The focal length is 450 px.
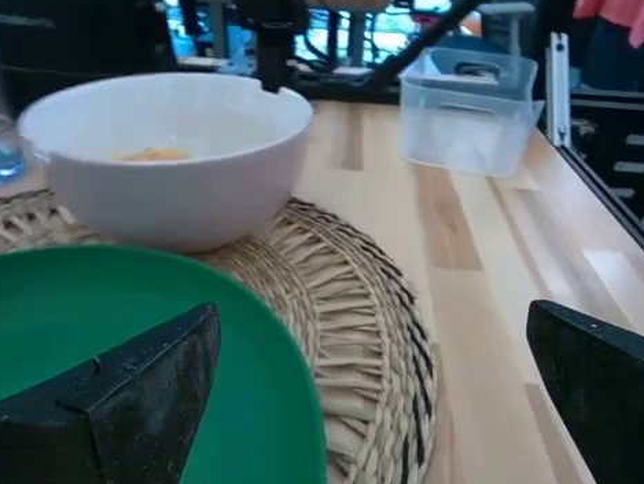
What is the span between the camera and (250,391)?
21.8 cm

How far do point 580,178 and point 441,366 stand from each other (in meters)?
0.33

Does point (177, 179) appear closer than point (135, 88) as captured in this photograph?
Yes

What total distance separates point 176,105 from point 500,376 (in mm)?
323

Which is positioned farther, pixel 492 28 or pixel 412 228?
pixel 492 28

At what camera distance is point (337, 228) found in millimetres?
358

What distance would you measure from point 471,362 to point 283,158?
0.17 m

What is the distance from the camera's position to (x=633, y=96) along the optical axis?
66.1 centimetres

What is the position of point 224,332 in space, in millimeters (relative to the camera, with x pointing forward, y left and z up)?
(240, 52, -48)

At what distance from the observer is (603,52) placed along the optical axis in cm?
358.5

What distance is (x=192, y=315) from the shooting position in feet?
0.32

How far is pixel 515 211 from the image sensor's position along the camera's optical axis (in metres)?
0.41

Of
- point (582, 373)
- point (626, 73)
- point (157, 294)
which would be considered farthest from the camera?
point (626, 73)

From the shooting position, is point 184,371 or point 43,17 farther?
point 43,17

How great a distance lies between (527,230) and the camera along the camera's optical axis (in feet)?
1.25

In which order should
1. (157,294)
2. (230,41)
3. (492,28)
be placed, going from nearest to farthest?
(157,294) < (230,41) < (492,28)

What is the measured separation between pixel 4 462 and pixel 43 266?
0.799ft

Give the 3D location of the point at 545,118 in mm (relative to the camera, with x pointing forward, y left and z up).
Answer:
(577, -296, 162)

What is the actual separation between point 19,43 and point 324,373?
492 millimetres

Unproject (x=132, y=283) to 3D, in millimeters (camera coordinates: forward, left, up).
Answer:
(261, 110, -24)

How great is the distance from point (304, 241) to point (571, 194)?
0.28 meters

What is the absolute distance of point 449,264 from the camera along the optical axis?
1.110 feet

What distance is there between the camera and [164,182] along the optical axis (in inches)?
9.46
